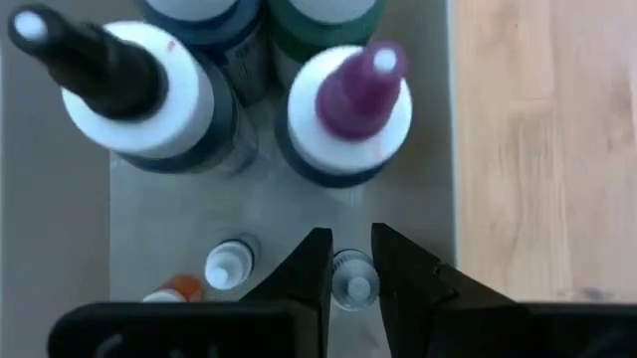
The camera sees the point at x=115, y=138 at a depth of 7 cm.
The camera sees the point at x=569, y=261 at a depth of 18 cm.
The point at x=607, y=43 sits 19 cm from the camera.
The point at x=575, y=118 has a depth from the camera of 18 cm.
